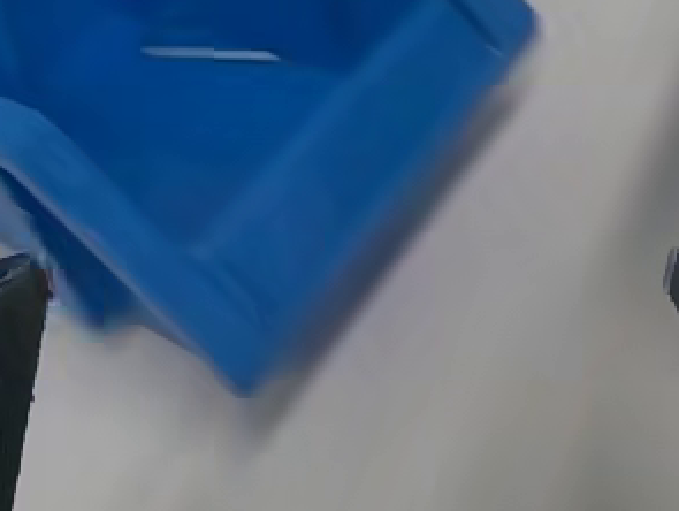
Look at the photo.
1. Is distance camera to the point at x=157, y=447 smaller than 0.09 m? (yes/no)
no
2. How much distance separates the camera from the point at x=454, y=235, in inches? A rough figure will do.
It's about 9 in away.
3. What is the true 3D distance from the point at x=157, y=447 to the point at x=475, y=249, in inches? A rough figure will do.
They're about 4 in apart.
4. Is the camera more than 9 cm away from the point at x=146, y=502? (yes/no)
yes
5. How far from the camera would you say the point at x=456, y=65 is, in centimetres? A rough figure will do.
Roughly 21 cm from the viewpoint.
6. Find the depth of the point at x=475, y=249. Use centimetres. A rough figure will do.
It's 23 cm away.
